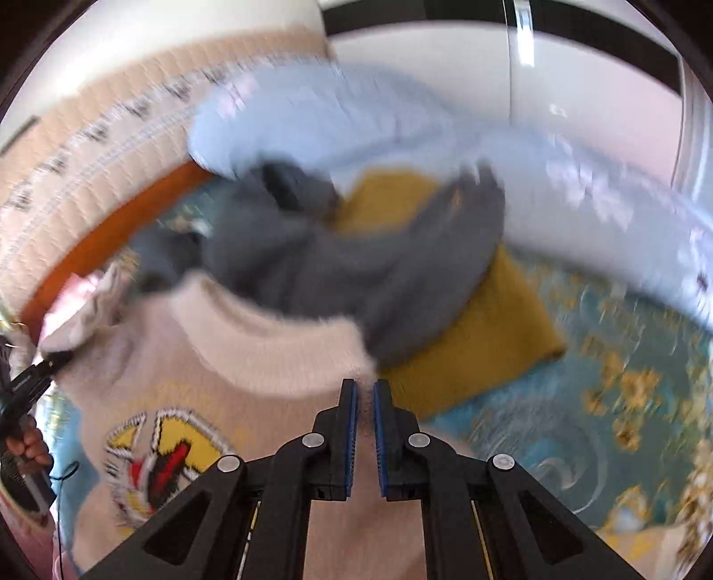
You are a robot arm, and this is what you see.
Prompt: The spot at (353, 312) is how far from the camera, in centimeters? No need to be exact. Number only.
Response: 22

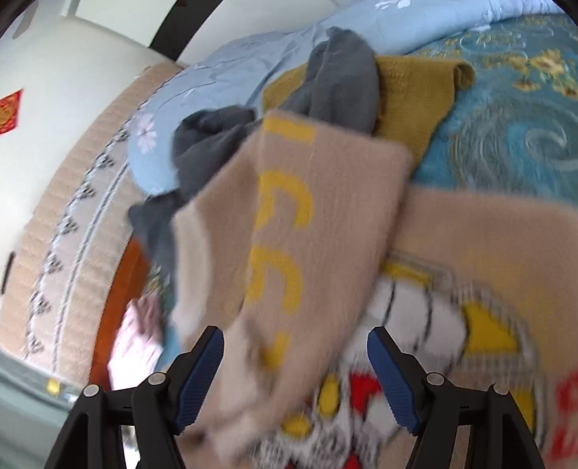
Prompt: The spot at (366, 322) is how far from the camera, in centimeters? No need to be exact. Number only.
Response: 15

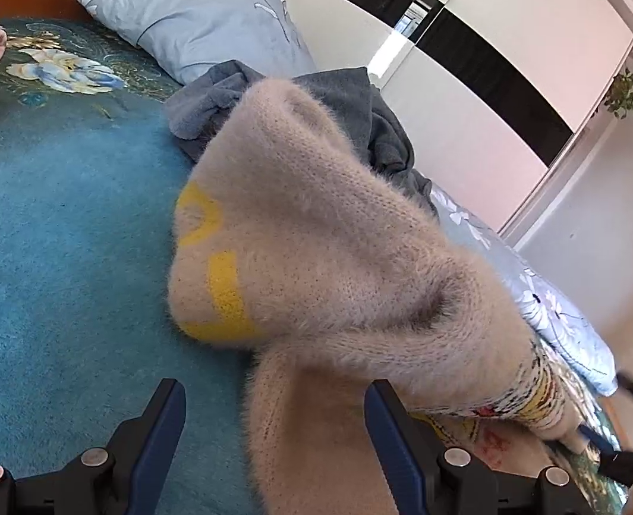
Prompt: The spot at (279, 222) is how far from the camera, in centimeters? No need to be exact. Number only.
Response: 15

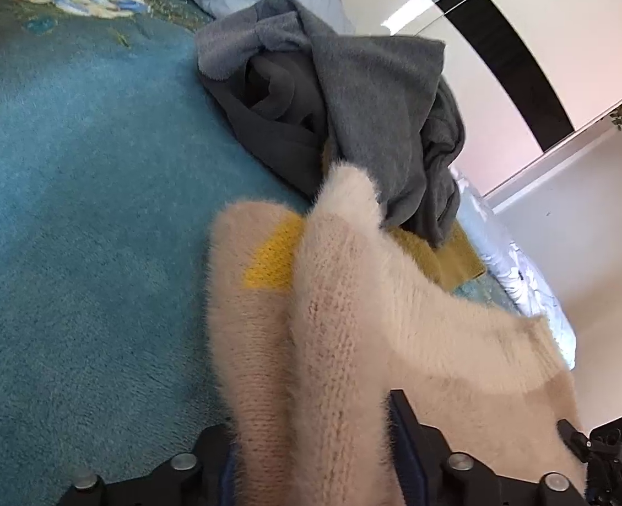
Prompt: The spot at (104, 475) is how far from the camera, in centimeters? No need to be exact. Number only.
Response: 7

